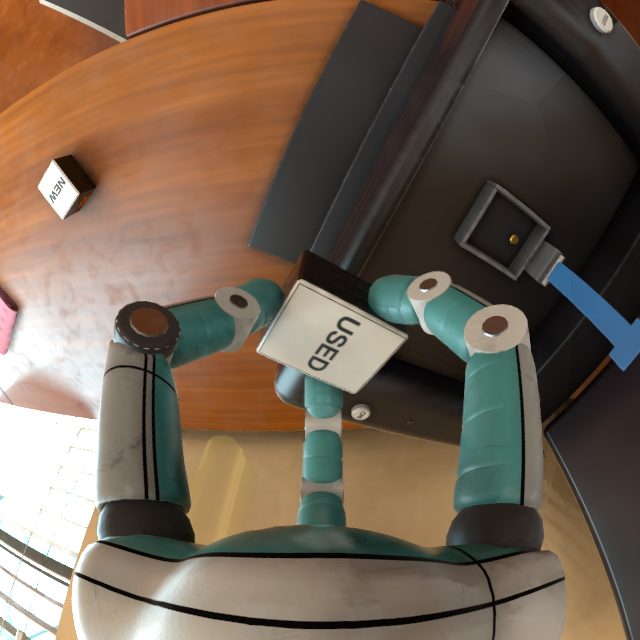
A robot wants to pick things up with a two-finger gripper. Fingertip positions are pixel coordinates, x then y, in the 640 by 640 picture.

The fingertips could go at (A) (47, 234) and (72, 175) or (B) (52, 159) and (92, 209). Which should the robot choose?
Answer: B

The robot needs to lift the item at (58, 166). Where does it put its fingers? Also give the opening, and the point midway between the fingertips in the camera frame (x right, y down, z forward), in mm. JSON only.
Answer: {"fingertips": [[51, 159], [93, 211]], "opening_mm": 81, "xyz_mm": [-251, -136, 235]}

